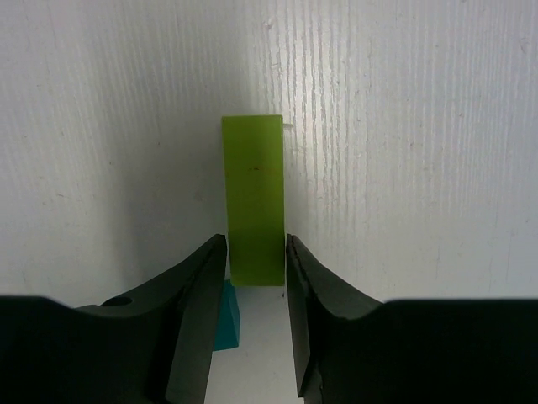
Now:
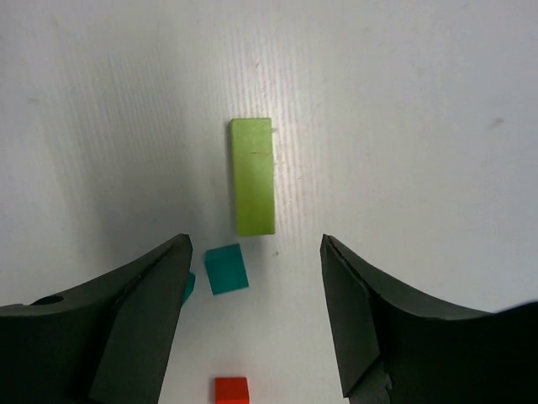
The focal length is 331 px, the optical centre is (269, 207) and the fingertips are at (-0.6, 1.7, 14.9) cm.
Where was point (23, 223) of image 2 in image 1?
out of view
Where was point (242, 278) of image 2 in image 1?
[233, 336]
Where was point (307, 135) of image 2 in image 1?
[337, 135]
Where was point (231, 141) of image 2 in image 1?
[223, 145]
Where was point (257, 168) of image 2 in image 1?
[259, 182]
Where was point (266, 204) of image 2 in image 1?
[271, 238]
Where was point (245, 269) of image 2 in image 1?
[236, 325]
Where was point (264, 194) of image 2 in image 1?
[268, 223]
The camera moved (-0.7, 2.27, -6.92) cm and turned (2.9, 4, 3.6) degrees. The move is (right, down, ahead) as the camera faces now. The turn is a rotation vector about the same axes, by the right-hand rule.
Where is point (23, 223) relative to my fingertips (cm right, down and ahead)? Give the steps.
In image 1: out of view, so can't triangulate
Depth ≈ 21.5 cm
Right of the camera ≈ -16.2 cm
Down from the camera ≈ 1.1 cm
From the fingertips = (right, down, depth) - fingertips = (-16.2, 1.1, 21.5) - (-0.6, 1.7, 14.9) = (-15.6, -0.6, 6.6) cm
Would closing now pinch that exact spot? no
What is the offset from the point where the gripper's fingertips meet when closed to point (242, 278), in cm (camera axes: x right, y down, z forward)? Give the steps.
In image 1: (233, 336)
Lens distortion: small
Corrected for the turn = (233, 336) rotated by (-2.9, -4, -3.6) degrees = (217, 360)
Shift in y = 360 - 278 = 82 px
Pixels from centre = 360 - 207 = 153 px
Depth = (focal length × move down - pixels from centre × move ahead) / shift = (331 × 2.27 - 153 × (-6.92)) / 82 = (751.37 - (-1058.76)) / 82 = 1810.13 / 82 = 22.1 cm
Right of the camera = (x - centre x) × depth / focal length = (242 - 269) × 22.1 / 331 = -1.8 cm
Down from the camera = (y - centre y) × depth / focal length = (278 - 207) × 22.1 / 331 = 4.7 cm
From the fingertips = (right, down, depth) - fingertips = (-1.8, 4.7, 22.1) - (-0.6, 1.7, 14.9) = (-1.2, 3.0, 7.2) cm
Would closing now pinch that exact spot? no
